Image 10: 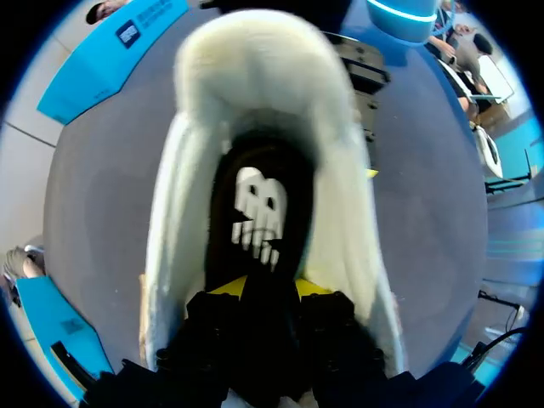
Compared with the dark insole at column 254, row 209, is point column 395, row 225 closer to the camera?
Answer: No.
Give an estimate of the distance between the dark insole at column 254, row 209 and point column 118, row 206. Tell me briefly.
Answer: Roughly 16.9 centimeters in a straight line.
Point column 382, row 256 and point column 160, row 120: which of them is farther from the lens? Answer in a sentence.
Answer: That's point column 160, row 120.
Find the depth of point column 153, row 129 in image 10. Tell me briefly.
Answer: Roughly 15.6 centimeters.
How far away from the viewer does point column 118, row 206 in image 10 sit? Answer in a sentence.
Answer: It's roughly 14.7 centimeters from the lens.
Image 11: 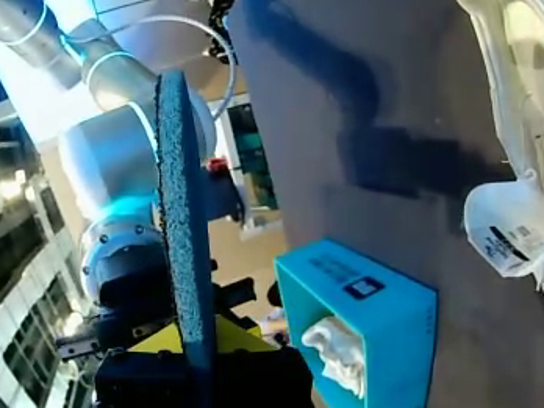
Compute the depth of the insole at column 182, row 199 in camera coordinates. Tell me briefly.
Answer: Close to 7.1 centimeters.
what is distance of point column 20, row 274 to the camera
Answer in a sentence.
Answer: The camera is 418.8 centimeters from point column 20, row 274.
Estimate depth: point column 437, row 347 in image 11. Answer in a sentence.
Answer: It's roughly 45.8 centimeters from the lens.
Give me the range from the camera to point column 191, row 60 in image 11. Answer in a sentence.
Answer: That's 192.6 centimeters.
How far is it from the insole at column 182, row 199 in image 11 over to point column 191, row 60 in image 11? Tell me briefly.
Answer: About 212.3 centimeters apart.
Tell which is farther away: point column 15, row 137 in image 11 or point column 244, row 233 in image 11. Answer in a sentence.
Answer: The more distant is point column 15, row 137 in image 11.
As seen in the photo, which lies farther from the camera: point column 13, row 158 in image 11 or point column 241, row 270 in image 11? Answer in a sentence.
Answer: Point column 13, row 158 in image 11 is the farther one.
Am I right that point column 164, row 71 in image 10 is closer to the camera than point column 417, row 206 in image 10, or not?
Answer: No.
